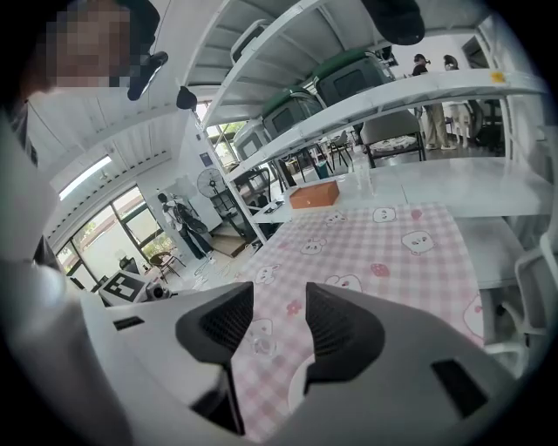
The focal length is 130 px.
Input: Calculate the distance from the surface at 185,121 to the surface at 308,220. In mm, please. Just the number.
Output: 3141
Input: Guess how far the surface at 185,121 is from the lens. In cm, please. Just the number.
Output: 193.4
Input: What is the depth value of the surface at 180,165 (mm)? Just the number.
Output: 3126
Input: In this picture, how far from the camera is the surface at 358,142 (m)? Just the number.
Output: 2.662
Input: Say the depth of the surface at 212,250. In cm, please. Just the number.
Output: 277.4
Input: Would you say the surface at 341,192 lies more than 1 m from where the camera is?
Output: no
